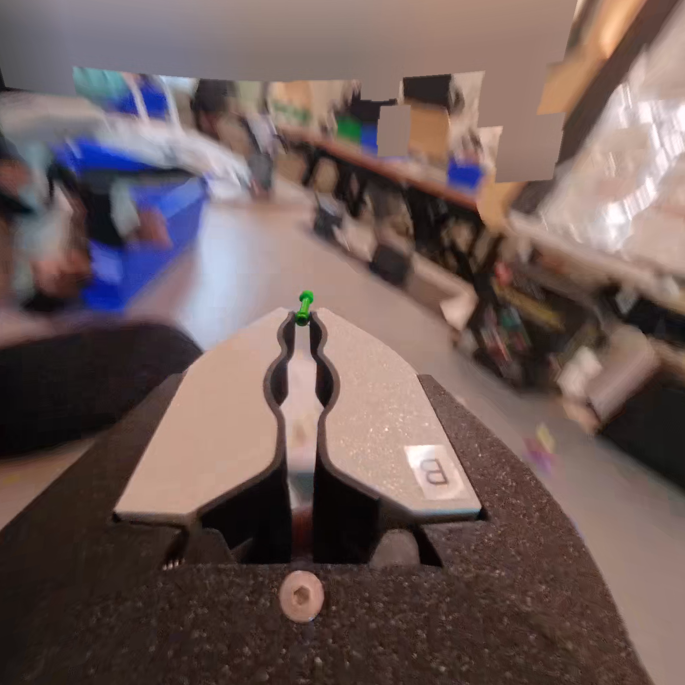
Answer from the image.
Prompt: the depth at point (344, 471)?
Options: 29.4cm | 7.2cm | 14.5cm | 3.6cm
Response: 7.2cm

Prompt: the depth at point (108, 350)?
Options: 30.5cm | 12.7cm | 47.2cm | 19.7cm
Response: 30.5cm

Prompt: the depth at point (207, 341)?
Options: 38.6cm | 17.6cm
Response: 38.6cm

